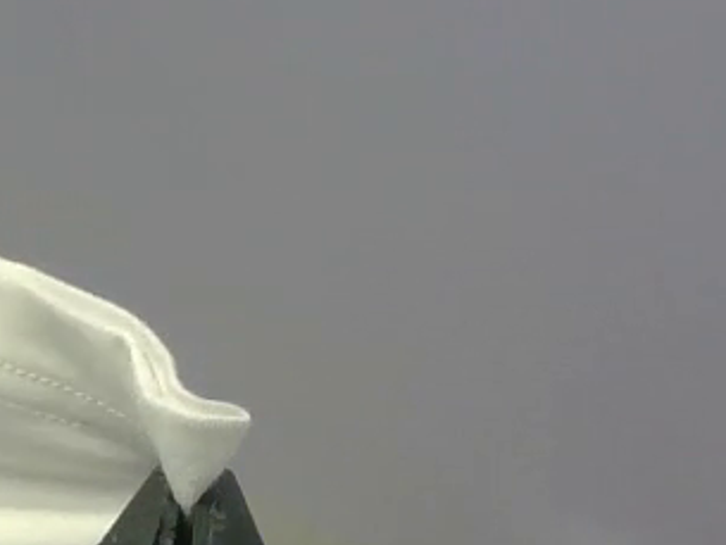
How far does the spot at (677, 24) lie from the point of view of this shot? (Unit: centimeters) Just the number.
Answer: 44.5
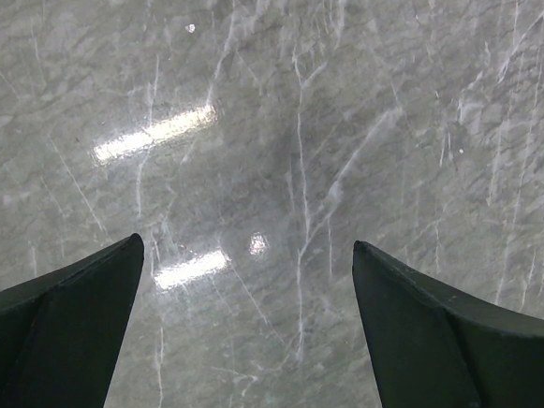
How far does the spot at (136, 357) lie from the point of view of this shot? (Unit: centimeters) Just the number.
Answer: 33.3
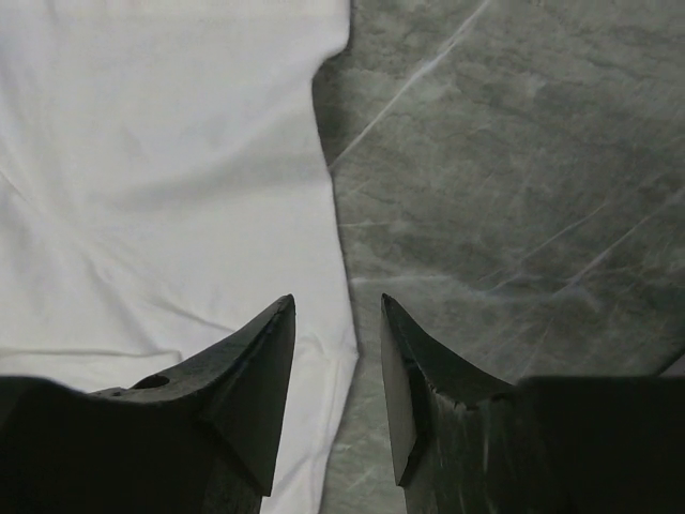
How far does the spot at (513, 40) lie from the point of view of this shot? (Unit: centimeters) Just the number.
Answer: 16.2
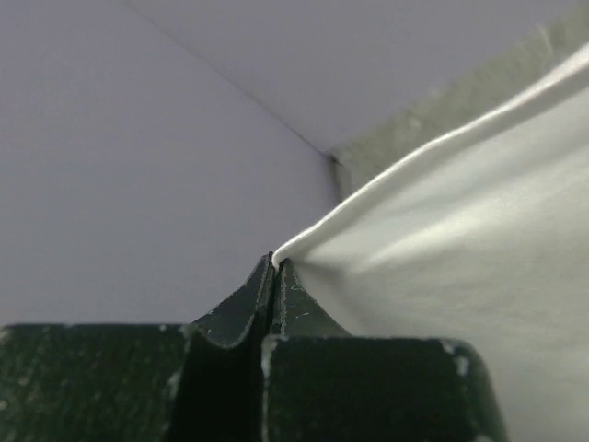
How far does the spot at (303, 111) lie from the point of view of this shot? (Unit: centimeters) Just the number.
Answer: 64.6
